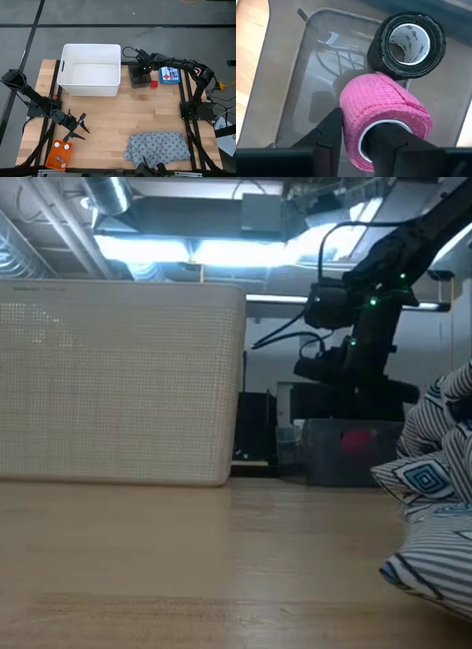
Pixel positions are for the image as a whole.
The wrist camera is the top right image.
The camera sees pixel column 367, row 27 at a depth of 169 millimeters.
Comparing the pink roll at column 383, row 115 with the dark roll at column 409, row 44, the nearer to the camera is the pink roll.
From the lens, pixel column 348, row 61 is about 170 millimeters away.
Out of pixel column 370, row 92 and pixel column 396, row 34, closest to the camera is pixel column 370, row 92.
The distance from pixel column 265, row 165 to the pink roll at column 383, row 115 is 58 millimeters.
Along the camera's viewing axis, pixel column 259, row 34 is 170 millimeters out.
